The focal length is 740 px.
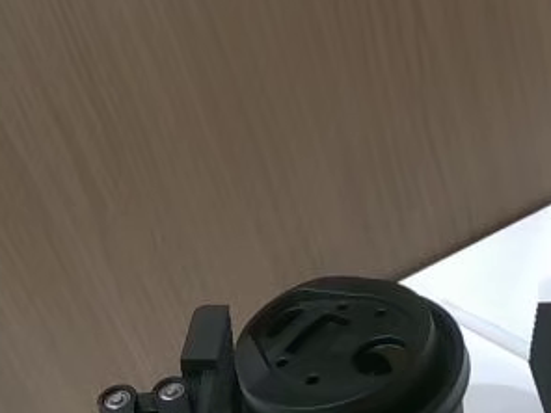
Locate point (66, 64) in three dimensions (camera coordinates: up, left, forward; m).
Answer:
(0.070, 0.102, 0.370)

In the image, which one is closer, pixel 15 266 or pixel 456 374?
pixel 456 374

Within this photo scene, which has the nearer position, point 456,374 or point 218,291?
point 456,374

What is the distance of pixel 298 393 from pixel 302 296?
0.171ft

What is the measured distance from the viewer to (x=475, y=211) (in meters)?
0.486

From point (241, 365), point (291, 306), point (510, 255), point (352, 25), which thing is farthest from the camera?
point (510, 255)

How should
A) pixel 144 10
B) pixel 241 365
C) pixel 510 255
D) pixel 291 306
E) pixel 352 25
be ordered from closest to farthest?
pixel 241 365 → pixel 291 306 → pixel 144 10 → pixel 352 25 → pixel 510 255

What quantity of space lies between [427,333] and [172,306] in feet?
0.709

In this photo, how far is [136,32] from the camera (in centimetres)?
37.6

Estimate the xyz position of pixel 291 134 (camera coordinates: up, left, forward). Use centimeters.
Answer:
(4.1, -1.0, 42.2)

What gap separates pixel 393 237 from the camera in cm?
46.9

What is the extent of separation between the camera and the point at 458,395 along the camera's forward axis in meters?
0.239

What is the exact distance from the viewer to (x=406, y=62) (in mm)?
432

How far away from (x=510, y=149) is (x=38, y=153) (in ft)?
0.965

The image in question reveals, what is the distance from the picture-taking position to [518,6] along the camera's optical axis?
0.445m

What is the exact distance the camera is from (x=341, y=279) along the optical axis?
0.287 m

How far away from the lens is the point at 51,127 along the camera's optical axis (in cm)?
37.8

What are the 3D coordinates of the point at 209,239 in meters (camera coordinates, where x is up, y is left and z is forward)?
(-0.018, 0.037, 0.426)

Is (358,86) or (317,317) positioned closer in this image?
(317,317)

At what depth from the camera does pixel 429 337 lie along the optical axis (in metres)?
0.244

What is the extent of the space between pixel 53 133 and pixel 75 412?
0.534ft

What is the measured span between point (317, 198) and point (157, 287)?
0.106 m

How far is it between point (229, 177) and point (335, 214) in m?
0.073
